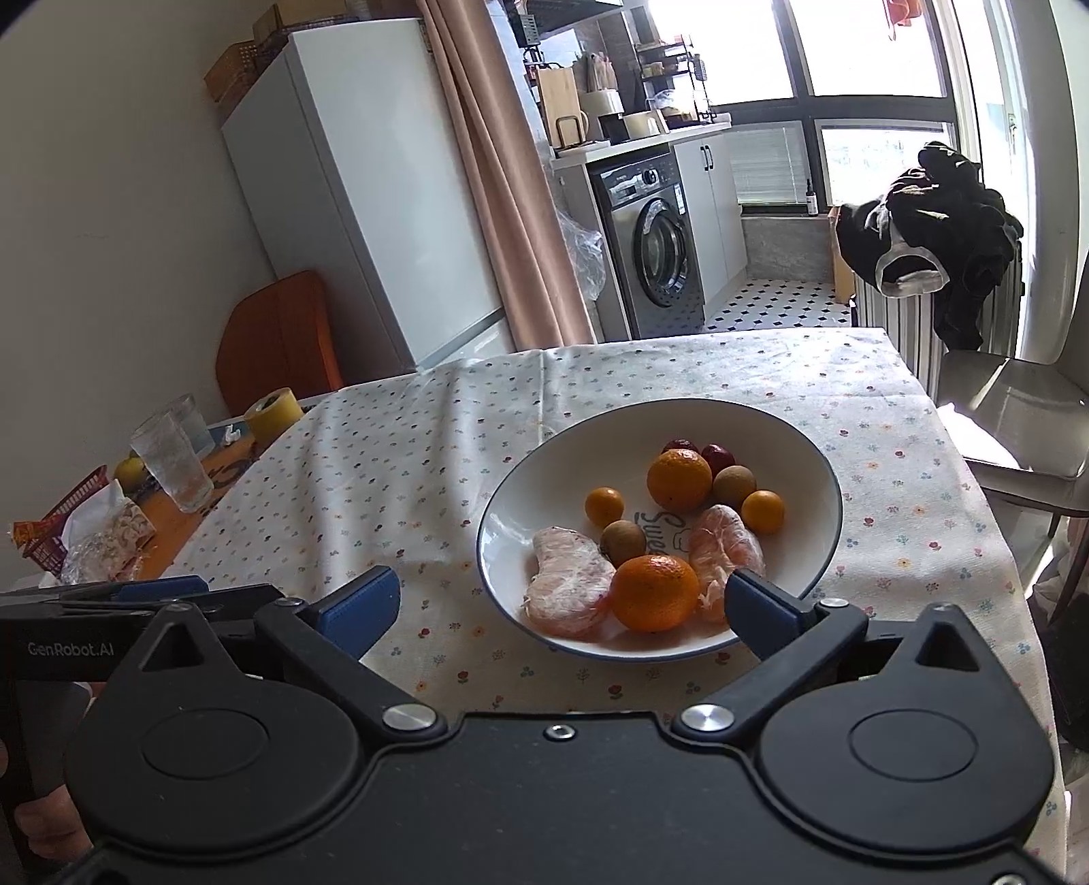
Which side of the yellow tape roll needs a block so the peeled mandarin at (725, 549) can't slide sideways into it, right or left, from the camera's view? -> right
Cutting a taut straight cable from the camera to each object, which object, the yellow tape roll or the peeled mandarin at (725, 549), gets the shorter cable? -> the peeled mandarin
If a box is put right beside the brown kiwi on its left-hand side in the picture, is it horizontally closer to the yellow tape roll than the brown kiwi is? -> yes
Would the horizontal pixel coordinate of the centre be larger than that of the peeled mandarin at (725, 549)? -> no
